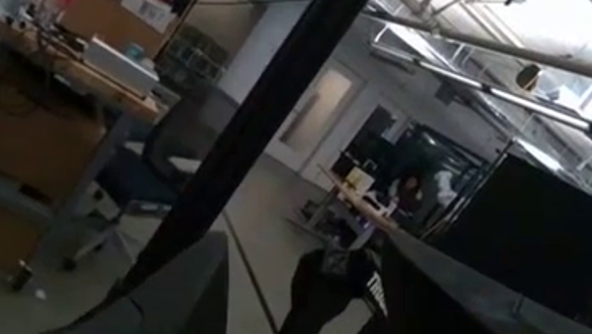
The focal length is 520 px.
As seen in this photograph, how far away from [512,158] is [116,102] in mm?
1868

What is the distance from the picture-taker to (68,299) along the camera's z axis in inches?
92.92

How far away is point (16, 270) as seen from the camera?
7.325ft

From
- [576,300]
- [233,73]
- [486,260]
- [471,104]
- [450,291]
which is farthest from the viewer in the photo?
[471,104]

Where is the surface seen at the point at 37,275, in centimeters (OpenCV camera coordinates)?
(-121.1, 50.6, 236.7)

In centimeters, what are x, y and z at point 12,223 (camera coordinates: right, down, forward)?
(-121.5, 24.1, 215.5)

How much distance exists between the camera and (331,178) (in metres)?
5.76

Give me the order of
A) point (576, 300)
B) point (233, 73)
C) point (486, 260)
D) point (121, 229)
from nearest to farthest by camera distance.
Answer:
point (576, 300), point (486, 260), point (121, 229), point (233, 73)

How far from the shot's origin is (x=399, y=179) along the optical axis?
567.6 centimetres

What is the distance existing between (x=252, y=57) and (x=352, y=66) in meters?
1.25

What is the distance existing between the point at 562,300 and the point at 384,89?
4.10 meters

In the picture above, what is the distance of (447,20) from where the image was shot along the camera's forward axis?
5.18 metres

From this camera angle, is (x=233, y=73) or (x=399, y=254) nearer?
(x=399, y=254)

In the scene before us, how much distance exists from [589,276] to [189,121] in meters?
2.04

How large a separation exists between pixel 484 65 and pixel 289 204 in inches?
99.07

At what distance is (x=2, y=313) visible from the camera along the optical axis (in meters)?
2.02

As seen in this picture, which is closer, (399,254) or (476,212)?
(399,254)

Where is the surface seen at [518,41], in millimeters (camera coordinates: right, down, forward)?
(1985, -1128, 4796)

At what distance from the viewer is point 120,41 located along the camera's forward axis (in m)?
2.27

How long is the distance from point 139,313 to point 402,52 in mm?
6008

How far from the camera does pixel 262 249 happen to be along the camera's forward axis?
460.8 cm

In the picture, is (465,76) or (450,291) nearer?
(450,291)

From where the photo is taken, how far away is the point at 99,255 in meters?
2.87
